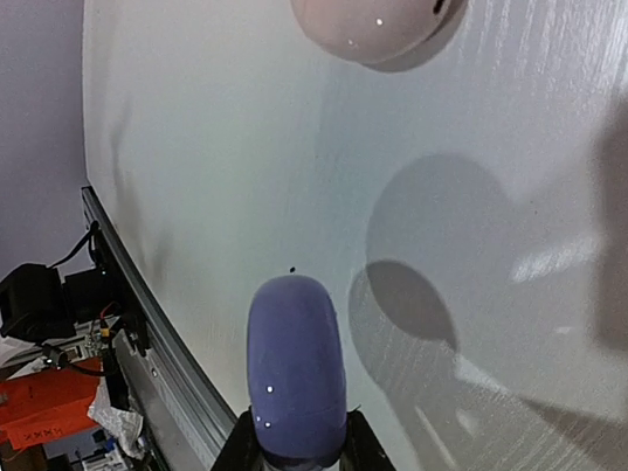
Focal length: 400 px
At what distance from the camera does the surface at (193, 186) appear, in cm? I'd say 21.6 cm.
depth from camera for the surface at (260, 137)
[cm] 15.7 cm from the camera.
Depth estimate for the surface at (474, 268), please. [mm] It's 99 mm away.
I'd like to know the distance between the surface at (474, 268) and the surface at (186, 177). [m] ~0.174 m
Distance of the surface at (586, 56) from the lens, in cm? 6.4 cm.
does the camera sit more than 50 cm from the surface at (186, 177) No.
